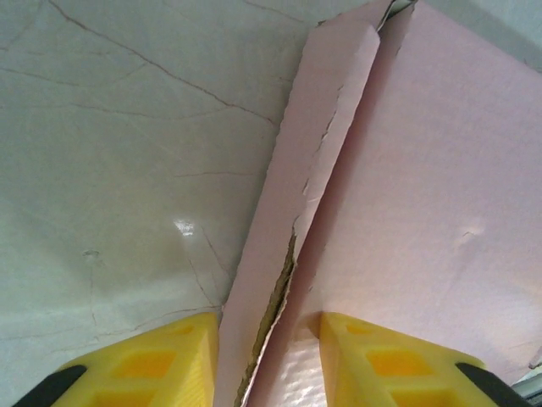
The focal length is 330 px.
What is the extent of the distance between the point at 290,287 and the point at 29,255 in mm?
67

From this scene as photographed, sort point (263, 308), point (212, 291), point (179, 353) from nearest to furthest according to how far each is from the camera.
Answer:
point (179, 353)
point (263, 308)
point (212, 291)

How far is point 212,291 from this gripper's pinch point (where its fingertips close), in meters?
0.029

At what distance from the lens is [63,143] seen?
76mm

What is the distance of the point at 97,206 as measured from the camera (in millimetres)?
85

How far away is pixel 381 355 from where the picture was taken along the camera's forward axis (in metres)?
0.070

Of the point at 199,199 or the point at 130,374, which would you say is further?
the point at 199,199

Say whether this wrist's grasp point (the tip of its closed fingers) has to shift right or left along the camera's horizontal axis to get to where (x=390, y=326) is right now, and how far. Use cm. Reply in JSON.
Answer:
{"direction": "right", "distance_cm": 4.1}

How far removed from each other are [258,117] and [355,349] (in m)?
0.063

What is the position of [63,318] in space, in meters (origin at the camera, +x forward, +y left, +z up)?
(0.095, 0.058, -0.033)

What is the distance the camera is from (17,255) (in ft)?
0.269

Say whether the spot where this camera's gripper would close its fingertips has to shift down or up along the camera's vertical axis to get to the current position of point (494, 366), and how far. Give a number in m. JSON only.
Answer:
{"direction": "down", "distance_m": 0.052}

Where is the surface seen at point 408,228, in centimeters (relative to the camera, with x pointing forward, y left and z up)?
(9.5, -4.1, -0.7)

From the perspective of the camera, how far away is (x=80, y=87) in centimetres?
7.2

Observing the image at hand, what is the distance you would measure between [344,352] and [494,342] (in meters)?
0.142

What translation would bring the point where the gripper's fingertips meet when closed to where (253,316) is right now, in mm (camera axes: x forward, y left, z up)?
(0, 4, 4)

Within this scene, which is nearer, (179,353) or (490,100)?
(179,353)

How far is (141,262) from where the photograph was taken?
0.097 meters

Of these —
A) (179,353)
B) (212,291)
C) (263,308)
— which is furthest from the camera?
(212,291)

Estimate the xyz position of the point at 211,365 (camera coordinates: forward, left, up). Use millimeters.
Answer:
(82, 14, -40)

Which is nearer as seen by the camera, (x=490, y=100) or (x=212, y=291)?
(x=490, y=100)

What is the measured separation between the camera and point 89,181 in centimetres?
8.2

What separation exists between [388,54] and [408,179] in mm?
32

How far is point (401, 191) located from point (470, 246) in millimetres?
47

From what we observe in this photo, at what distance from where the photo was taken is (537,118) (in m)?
0.102

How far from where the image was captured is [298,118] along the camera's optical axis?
87 mm
